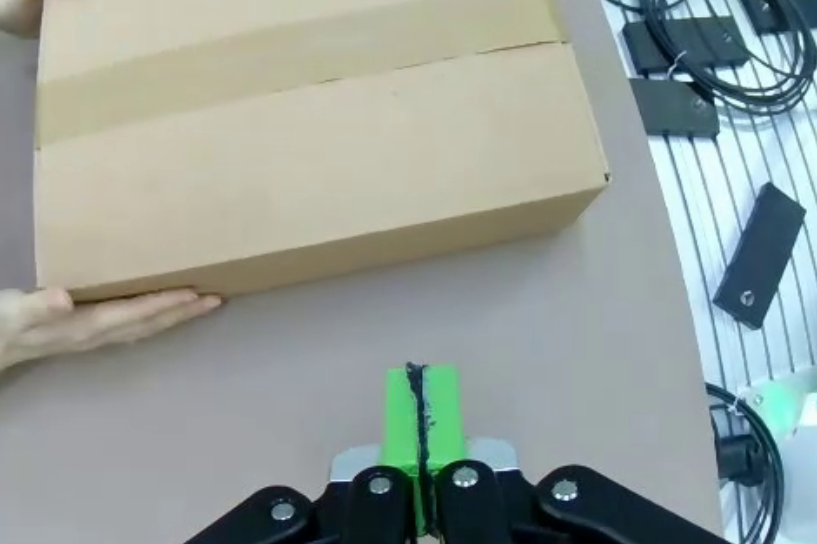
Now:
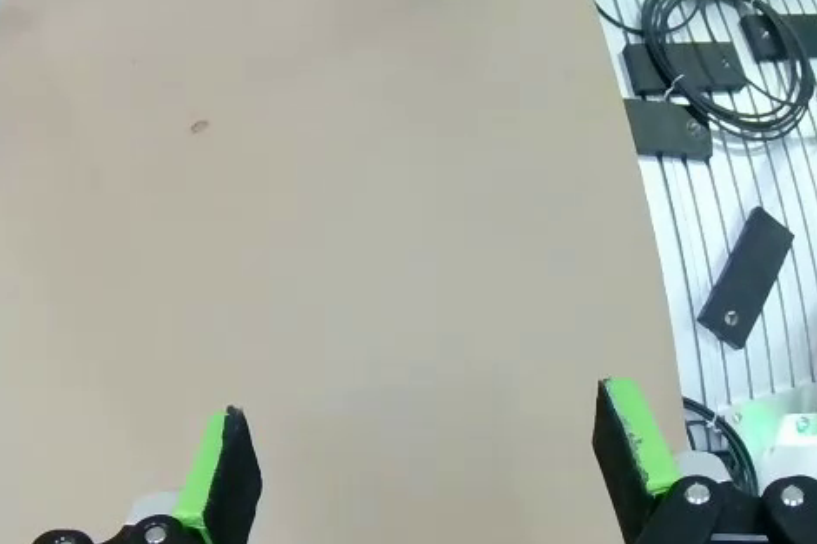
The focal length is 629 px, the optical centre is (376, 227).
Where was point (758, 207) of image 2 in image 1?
[768, 183]
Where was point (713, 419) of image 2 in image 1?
[734, 403]
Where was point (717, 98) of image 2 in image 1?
[720, 73]
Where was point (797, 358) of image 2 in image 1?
[815, 336]
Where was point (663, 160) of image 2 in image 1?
[669, 139]
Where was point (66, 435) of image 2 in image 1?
[71, 456]
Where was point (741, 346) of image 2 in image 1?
[758, 326]
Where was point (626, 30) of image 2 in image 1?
[624, 8]
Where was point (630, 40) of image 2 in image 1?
[629, 18]
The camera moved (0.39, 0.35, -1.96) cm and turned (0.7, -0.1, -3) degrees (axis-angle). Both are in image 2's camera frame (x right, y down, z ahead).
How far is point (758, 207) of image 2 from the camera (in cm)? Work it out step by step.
Match in image 1: (768, 183)
Lens distortion: too large to triangulate
Depth ≈ 60.6 cm
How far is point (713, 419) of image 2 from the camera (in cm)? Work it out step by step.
Match in image 1: (734, 403)
Lens distortion: too large to triangulate
Depth ≈ 53.9 cm
